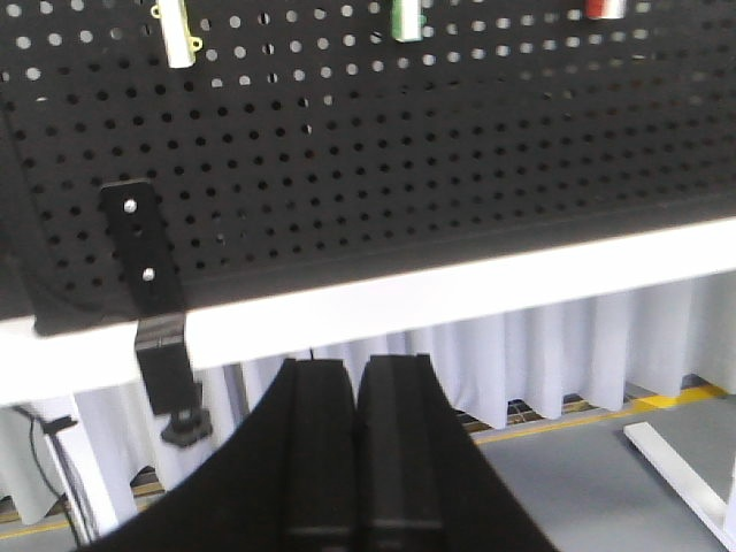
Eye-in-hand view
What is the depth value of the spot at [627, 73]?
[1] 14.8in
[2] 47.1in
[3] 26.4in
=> 1
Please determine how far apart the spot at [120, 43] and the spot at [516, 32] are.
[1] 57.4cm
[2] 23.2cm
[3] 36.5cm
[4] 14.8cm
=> 2
